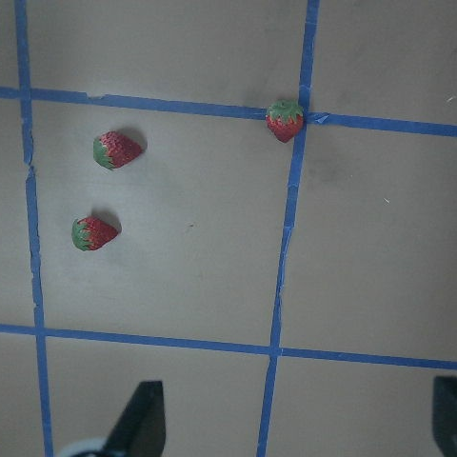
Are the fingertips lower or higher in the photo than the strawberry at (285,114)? lower
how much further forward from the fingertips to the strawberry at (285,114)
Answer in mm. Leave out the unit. 215
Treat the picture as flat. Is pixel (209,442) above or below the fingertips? below
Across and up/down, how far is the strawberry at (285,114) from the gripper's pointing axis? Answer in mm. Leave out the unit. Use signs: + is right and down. 4, -130
